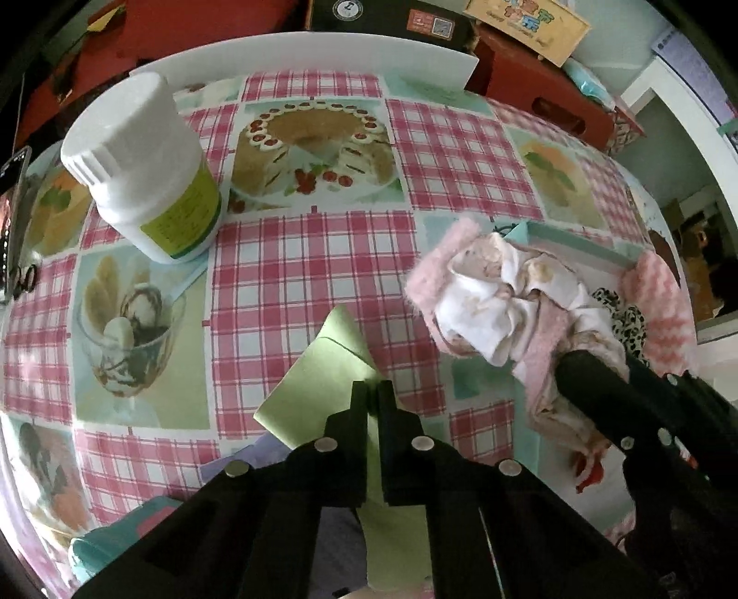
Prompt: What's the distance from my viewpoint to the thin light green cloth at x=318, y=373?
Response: 12.8cm

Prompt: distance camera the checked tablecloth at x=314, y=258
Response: 15.5cm

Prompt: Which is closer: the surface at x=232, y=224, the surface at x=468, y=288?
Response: the surface at x=468, y=288

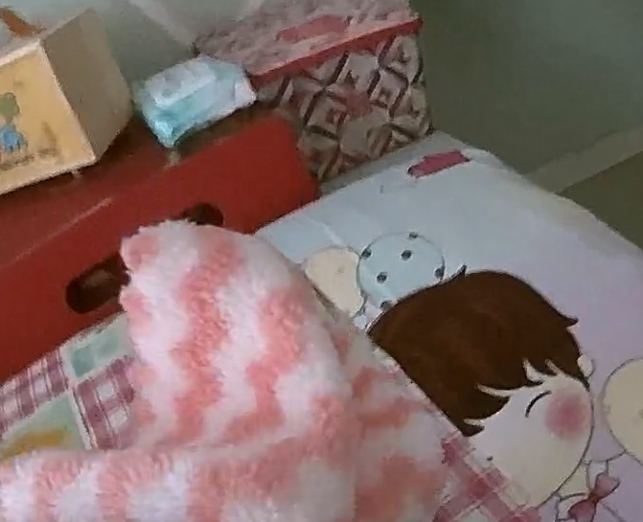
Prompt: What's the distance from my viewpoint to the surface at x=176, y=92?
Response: 52.4cm

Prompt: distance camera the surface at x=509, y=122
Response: 100.3cm

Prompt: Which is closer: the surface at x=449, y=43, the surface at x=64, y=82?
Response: the surface at x=64, y=82

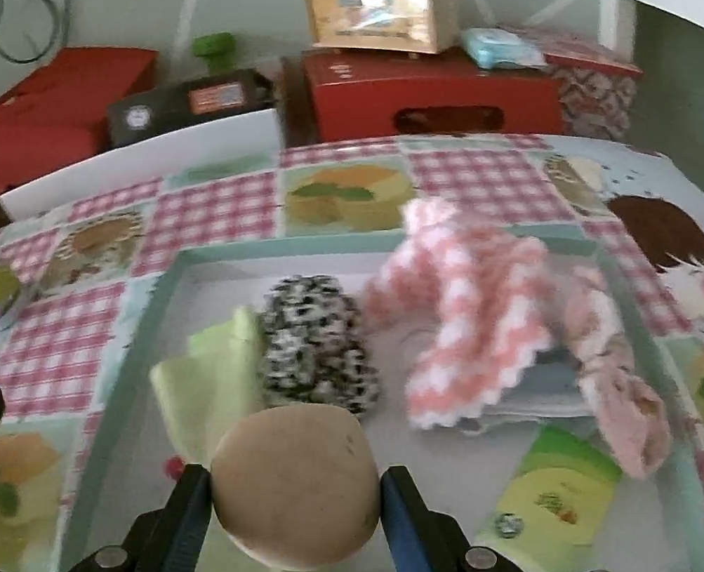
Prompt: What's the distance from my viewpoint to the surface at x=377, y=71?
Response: 52.2cm

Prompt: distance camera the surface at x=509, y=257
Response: 20.9cm

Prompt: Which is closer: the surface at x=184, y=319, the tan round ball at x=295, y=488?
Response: the tan round ball at x=295, y=488

